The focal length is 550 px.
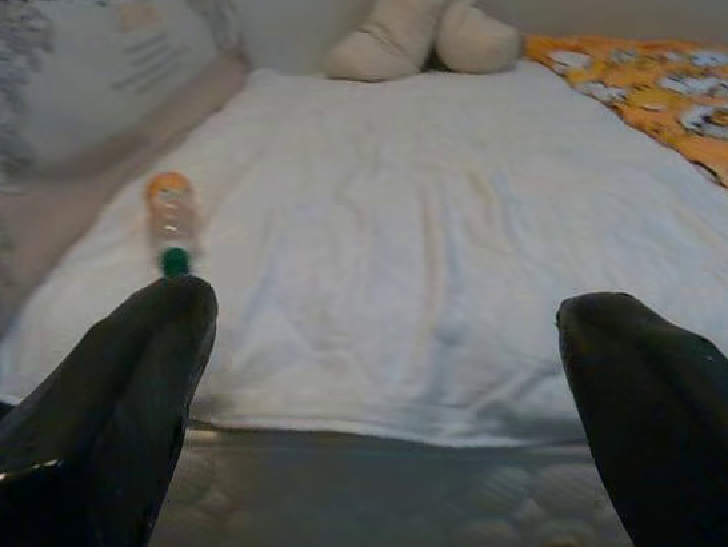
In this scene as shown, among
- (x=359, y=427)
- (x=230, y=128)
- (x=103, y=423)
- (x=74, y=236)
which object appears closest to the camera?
(x=103, y=423)

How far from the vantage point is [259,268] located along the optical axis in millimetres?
539

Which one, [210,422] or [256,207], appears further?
[256,207]

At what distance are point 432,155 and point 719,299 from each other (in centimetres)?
43.3

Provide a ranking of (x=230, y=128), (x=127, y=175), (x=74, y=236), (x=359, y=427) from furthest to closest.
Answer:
(x=230, y=128) → (x=127, y=175) → (x=74, y=236) → (x=359, y=427)

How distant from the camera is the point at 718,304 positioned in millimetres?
483

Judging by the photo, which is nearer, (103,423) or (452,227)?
(103,423)

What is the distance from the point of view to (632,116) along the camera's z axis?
934mm

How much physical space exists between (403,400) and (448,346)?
6.3cm

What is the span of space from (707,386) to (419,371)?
1.240 ft

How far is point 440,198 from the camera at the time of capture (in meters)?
0.675

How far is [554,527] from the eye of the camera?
1.581ft

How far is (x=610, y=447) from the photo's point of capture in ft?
0.279

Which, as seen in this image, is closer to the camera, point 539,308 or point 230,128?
point 539,308

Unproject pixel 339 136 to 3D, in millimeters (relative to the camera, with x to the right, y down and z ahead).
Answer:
(-41, -226, 907)

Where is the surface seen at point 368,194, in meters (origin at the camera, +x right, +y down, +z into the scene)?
(0.006, -0.099, 0.693)

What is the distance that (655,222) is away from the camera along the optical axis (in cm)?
60.3

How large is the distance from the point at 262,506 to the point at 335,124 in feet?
2.258

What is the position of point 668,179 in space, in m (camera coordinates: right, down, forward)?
(0.385, -0.119, 0.700)

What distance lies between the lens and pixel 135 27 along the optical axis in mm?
886

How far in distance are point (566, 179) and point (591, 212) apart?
4.11 inches

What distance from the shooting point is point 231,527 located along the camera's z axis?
486mm

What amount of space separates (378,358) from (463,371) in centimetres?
7.0
